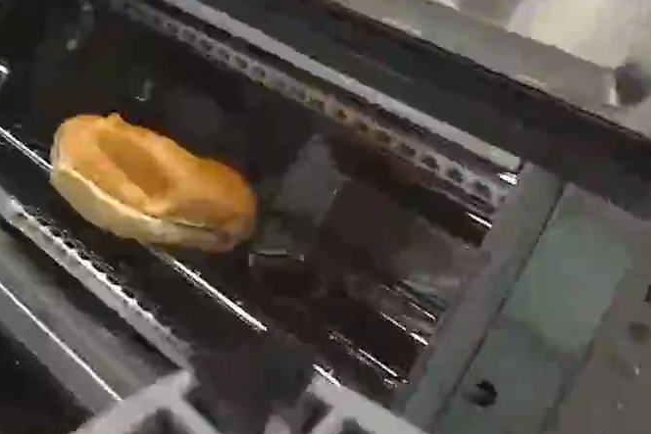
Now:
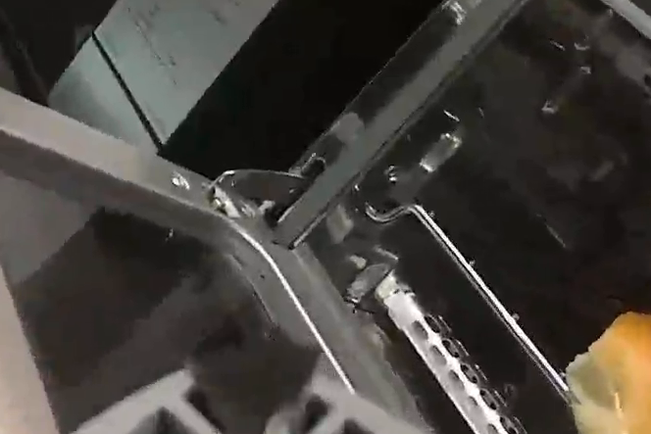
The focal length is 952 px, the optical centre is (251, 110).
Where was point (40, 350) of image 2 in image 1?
out of view
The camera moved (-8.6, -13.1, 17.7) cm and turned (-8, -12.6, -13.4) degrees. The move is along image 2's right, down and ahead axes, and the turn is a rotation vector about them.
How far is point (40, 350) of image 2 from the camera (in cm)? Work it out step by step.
Match in image 1: out of view, so can't triangulate
Depth ~ 22.0 cm
